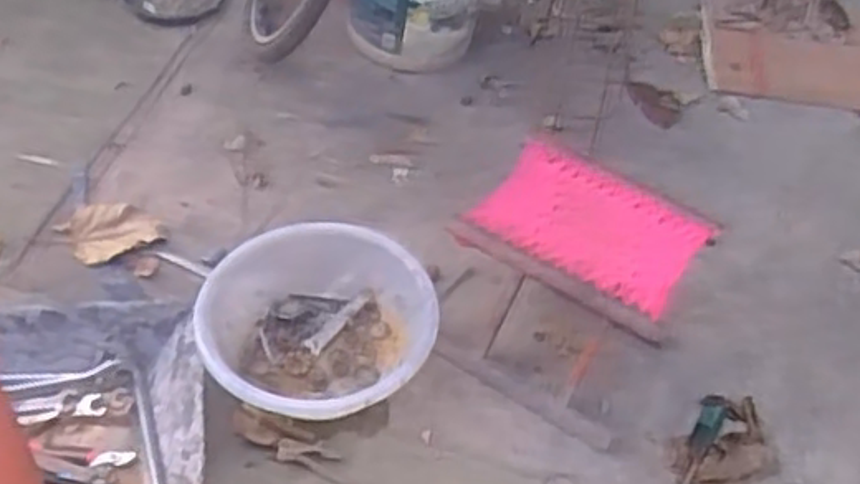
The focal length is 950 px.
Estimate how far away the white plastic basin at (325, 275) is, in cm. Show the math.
Endpoints: (192, 318), (440, 318)
Actual size ≈ 37.6 cm
Apparent size = 440 - 192 = 248 px
Distance = focal length × actual size / apparent size = 950 × 37.6 / 248 = 144.0 cm
